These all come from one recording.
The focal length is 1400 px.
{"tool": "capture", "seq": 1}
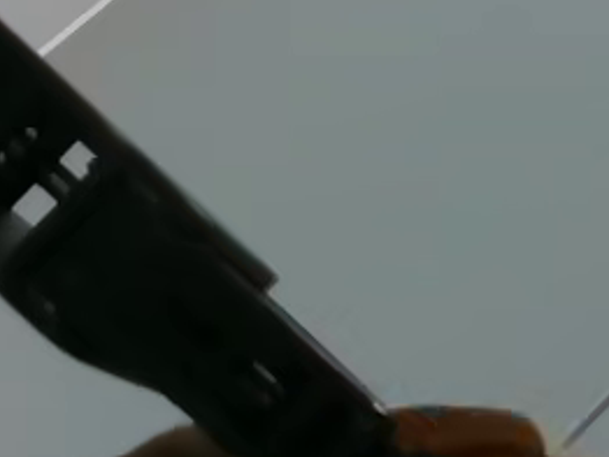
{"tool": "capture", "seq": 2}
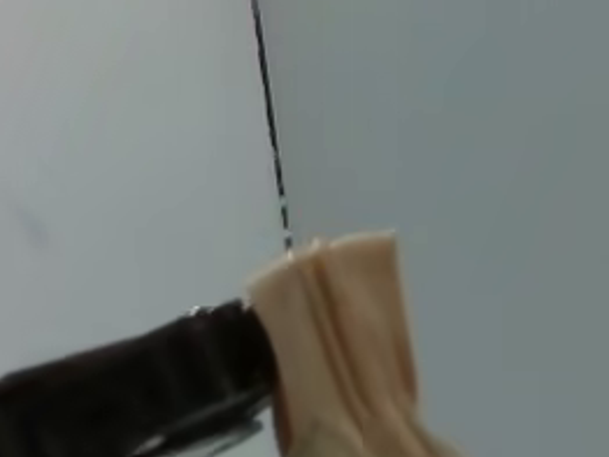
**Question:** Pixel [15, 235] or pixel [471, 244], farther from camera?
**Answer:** pixel [15, 235]

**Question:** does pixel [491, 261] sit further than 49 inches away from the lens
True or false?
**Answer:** false

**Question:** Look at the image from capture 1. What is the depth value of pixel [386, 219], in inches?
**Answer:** 24.7 inches

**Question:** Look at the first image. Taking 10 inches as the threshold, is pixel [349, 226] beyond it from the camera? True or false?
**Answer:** true

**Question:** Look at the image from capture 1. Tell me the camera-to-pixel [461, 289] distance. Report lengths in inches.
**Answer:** 23.2 inches

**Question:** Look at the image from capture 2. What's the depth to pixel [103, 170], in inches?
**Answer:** 34.5 inches

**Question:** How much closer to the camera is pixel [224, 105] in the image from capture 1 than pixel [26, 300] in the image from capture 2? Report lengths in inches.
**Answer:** 5.5 inches

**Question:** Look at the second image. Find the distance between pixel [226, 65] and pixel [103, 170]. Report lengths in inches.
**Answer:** 4.3 inches

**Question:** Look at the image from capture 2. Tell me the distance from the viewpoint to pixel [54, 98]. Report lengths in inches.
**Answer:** 34.3 inches

